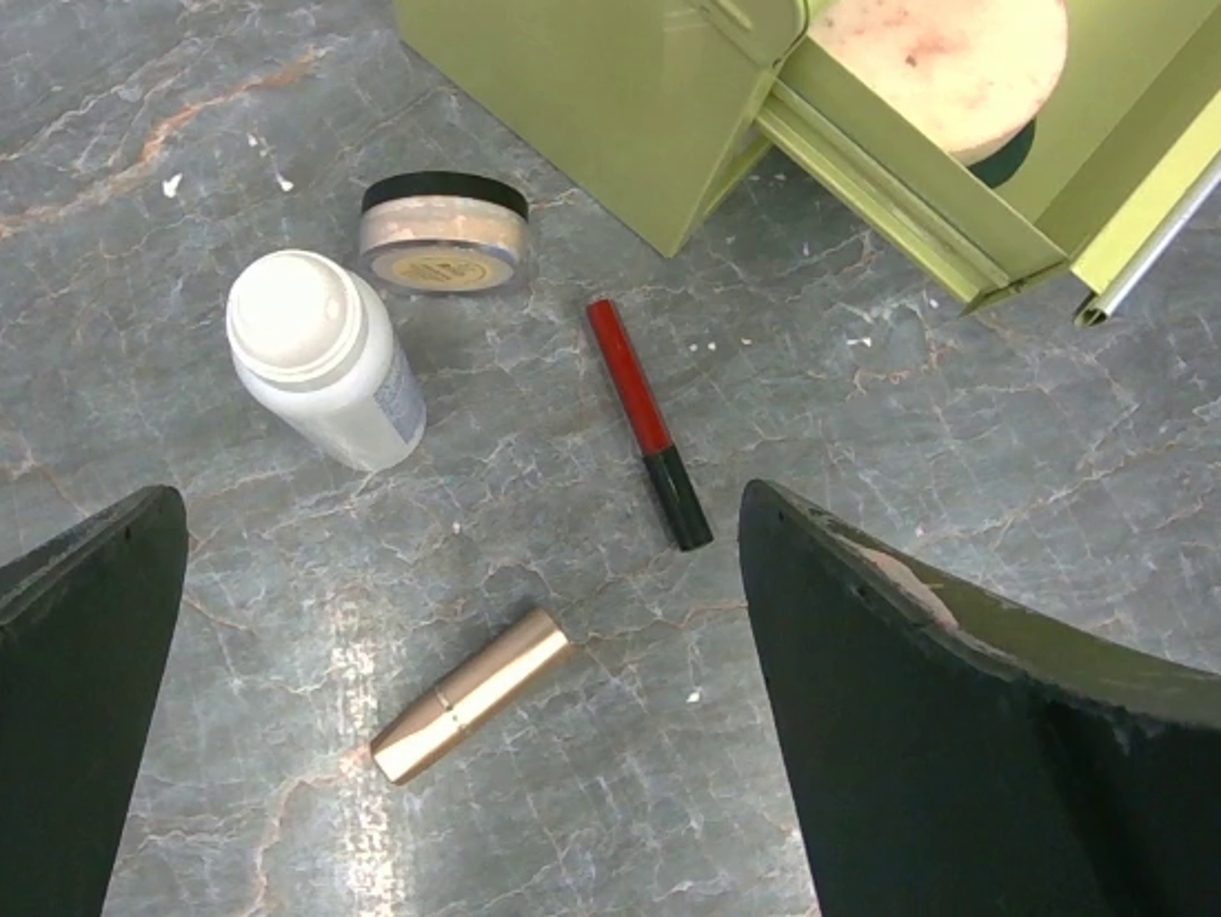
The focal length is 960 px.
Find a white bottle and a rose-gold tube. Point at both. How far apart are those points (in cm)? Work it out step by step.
White bottle: at (320, 363), depth: about 23.6 cm
Rose-gold tube: at (471, 693), depth: about 33.7 cm
Gap in the image plane: about 12.0 cm
Depth gap = 33.7 - 23.6 = 10.1 cm
Distance = sqrt(gap in the image plane^2 + depth gap^2) = sqrt(12.0^2 + 10.1^2) = 15.7 cm
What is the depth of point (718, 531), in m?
0.362
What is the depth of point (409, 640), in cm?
35.8
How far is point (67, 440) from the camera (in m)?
0.378
